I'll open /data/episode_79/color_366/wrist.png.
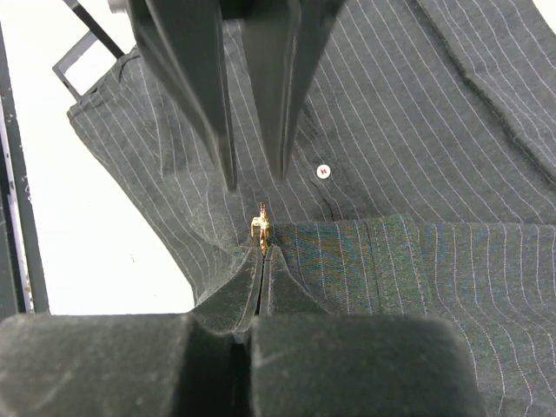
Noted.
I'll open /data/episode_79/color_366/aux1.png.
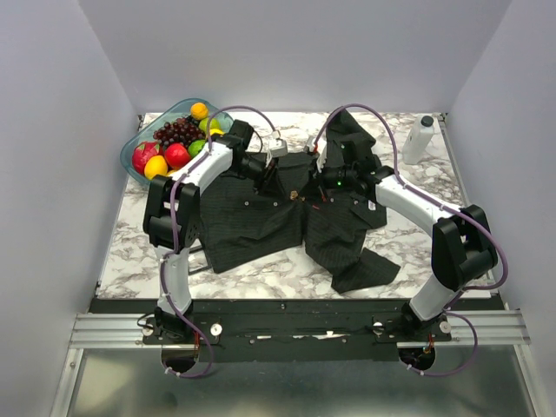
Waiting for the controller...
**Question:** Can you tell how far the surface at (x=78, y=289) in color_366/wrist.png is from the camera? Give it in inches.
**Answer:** 12.8

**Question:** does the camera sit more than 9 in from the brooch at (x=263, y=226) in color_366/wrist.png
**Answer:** nope

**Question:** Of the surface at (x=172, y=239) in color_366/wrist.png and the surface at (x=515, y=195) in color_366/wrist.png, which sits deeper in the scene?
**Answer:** surface at (x=172, y=239) in color_366/wrist.png

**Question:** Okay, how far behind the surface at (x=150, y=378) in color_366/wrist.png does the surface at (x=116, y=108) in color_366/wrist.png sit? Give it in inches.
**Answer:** 12.8

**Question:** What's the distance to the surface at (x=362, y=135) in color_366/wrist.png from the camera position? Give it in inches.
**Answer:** 11.4

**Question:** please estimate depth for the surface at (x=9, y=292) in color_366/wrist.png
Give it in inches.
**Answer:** 13.5

